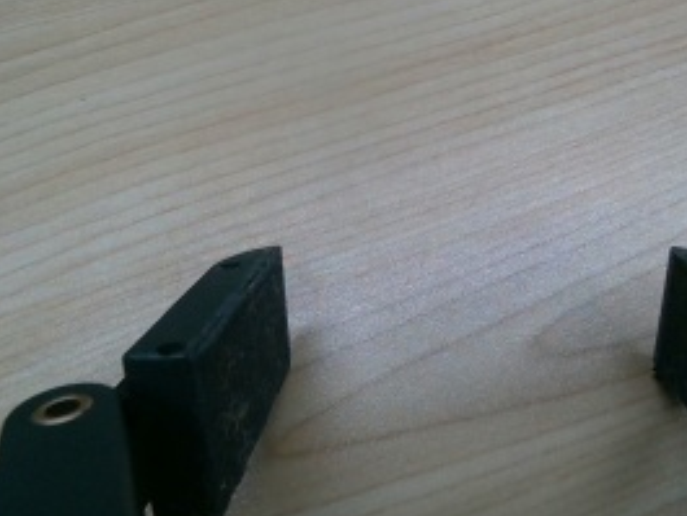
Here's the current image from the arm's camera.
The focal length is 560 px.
Would you say the surface at (x=556, y=226) sits under 5cm away from the camera? Answer: no
Range to the surface at (x=597, y=395)? Answer: 9.9cm
In this picture, how far from the camera is the surface at (x=452, y=102)? Answer: 13.7cm
Based on this photo, what's the distance between the surface at (x=374, y=167) and the surface at (x=556, y=226)? Answer: 4.3cm
How much farther than the surface at (x=195, y=512) is the surface at (x=374, y=167) from the camera? Answer: 5.9cm
In terms of distance to the camera, which is greater: the surface at (x=47, y=213) or the surface at (x=496, y=286)? Answer: the surface at (x=47, y=213)
